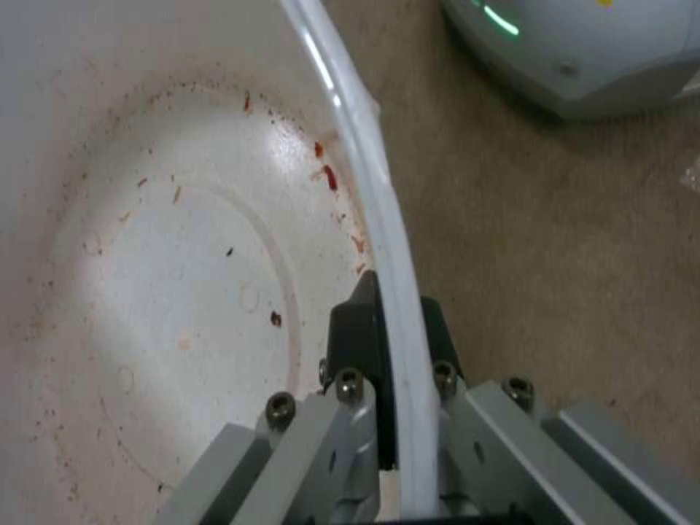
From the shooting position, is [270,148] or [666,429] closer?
[270,148]

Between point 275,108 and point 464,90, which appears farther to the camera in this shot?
point 464,90

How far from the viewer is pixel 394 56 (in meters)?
0.713

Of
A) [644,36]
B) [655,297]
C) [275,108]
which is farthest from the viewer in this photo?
[655,297]

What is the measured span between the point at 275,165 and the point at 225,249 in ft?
0.151

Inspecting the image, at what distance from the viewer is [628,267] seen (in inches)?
23.65

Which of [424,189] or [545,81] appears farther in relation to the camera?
[424,189]

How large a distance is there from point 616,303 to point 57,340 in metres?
0.745

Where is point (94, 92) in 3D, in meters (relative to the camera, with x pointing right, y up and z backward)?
(-0.134, 0.067, -0.187)

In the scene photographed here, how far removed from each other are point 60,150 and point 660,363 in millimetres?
801

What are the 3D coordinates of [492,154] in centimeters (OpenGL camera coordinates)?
(26.8, 15.1, -66.5)

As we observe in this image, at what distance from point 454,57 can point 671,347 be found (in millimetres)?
526

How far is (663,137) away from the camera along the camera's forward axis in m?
0.587

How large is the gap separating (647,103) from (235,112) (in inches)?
24.86

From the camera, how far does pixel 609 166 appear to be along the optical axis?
0.610m

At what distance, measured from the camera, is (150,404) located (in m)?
0.199

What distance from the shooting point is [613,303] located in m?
0.608

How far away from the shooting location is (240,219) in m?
0.197

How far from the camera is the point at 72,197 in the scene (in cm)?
20.1

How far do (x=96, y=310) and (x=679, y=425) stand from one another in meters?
0.819

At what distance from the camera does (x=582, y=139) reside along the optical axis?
0.622 m

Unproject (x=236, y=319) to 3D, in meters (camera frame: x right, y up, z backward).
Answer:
(-0.061, -0.023, -0.195)

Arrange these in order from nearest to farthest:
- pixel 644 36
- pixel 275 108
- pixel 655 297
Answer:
pixel 275 108
pixel 644 36
pixel 655 297
